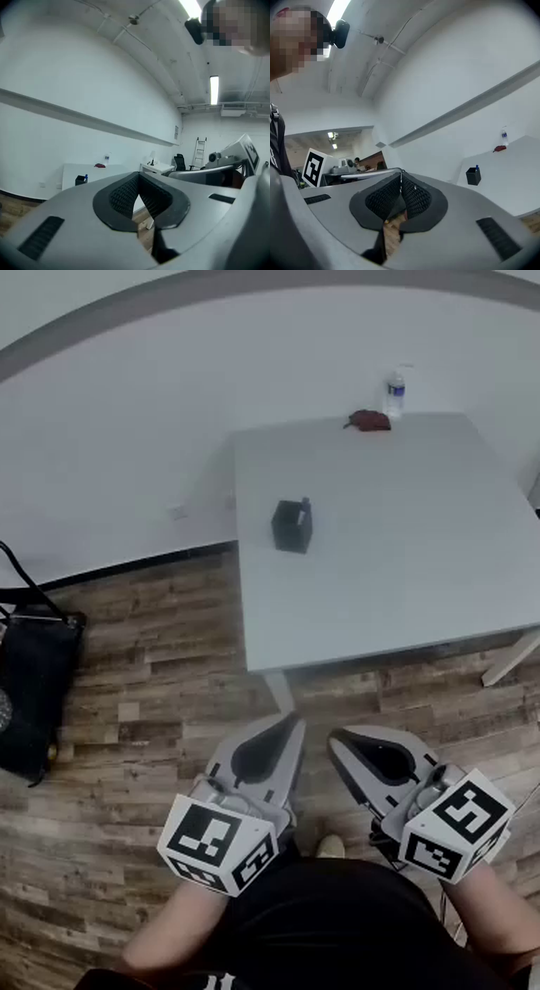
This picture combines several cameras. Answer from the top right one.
**farther from camera: pixel <457, 119> or pixel <327, 110>?**
Probably pixel <327, 110>.

**Is pixel <389, 126> at less than 3.4 m from the camera?**
Yes.

**Where along the depth axis is pixel <425, 154>, counting from the camera?**
It's about 1.35 m away.

**How far does pixel <390, 152> lie from the point of view of this shot?**
It's roughly 1.83 m from the lens.

**How much distance separates the camera from pixel <411, 62>?**
Somewhere near 1.13 m.

